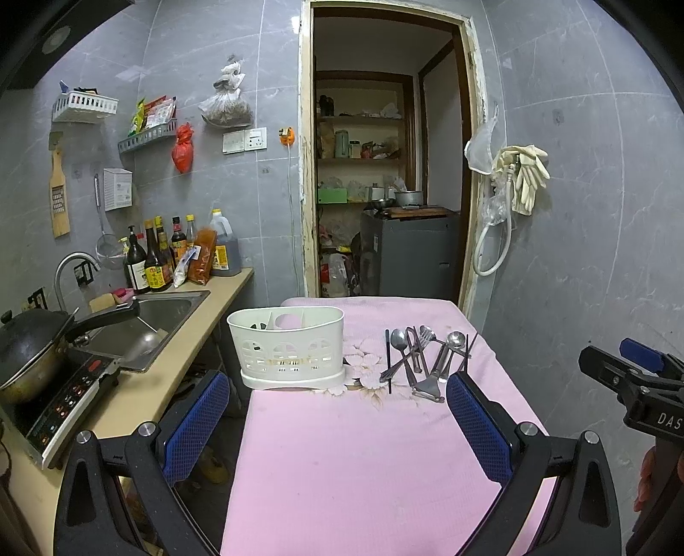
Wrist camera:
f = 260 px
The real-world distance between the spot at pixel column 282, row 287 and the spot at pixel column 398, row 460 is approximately 33.7 inches.
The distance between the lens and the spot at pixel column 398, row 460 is 11.7 inches.
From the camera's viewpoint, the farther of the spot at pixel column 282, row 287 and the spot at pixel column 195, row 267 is the spot at pixel column 282, row 287.
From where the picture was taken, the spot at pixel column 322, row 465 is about 11.6 inches away.
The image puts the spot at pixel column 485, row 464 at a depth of 2.6 inches.
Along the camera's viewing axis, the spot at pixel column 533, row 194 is 27.3 inches out.
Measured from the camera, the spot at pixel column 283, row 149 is 32.7 inches away.
